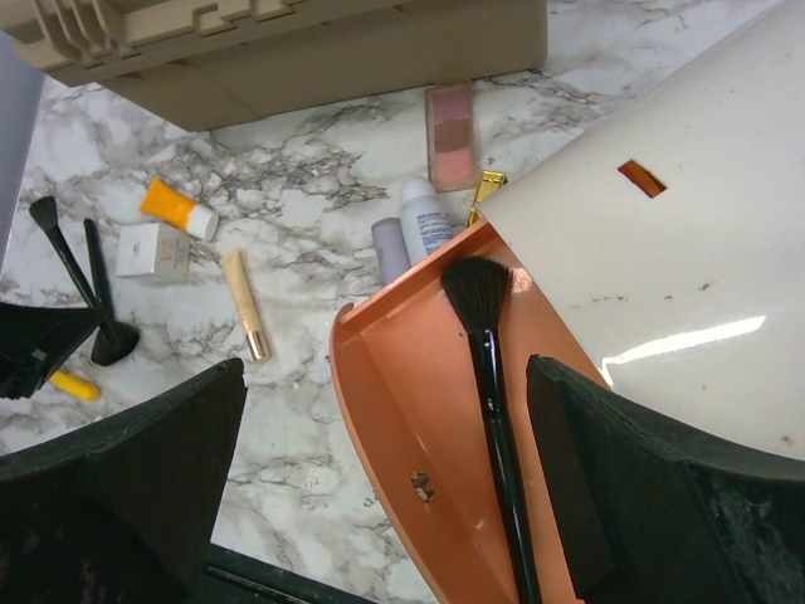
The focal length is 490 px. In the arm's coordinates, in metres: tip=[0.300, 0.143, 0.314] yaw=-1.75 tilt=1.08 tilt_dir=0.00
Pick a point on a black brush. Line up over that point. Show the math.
Black brush: at (476, 283)
Where the gripper would land: (470, 380)
Error right in the image ≈ 0.010 m
Error up in the image ≈ 0.048 m
Image right, in the arm's axes = (cos(yaw), sin(yaw)) = (cos(-1.75), sin(-1.75)) = (-0.178, -0.984)
Image up, in the arm's axes = (-sin(yaw), cos(yaw)) = (0.984, -0.178)
Move = error right × image right + error up × image up = 0.010 × (-0.178, -0.984) + 0.048 × (0.984, -0.178) = (0.045, -0.018) m
New position = tip + move = (0.300, 0.143) + (0.045, -0.018) = (0.345, 0.125) m
Distance to move = √(0.045² + (-0.018)²) = 0.048 m
Already lined up (within 0.02 m)? 0.048 ≥ 0.02, so no
